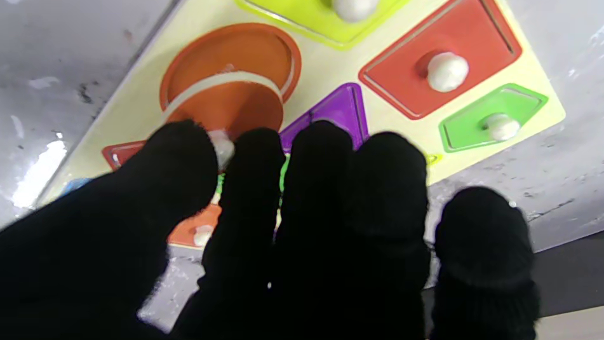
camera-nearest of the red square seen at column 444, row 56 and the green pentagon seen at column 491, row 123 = the red square
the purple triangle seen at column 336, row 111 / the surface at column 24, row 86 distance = 11.7cm
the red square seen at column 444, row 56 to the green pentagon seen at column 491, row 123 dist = 6.1cm
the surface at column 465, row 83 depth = 15.1cm
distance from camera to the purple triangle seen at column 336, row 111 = 14.9cm
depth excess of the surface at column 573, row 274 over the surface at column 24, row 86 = 32.7cm
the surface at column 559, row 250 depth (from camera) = 45.0cm
